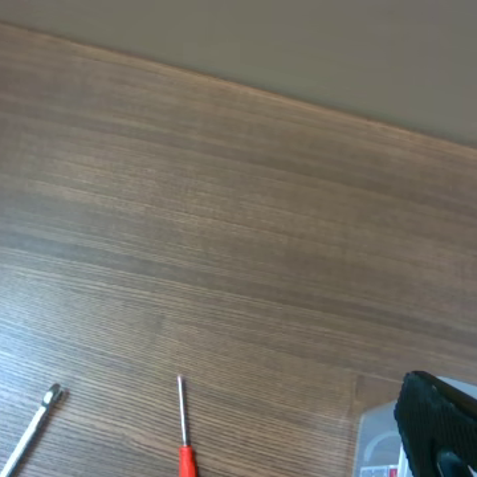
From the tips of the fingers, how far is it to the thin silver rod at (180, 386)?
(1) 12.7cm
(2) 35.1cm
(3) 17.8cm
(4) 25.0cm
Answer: 4
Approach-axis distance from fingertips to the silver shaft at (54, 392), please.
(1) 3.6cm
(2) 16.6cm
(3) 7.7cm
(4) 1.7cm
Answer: 2
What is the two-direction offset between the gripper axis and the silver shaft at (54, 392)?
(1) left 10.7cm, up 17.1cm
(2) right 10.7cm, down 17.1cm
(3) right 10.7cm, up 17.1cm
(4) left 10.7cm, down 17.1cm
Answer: 4
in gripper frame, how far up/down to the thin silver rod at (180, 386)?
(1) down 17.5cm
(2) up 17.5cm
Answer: 1
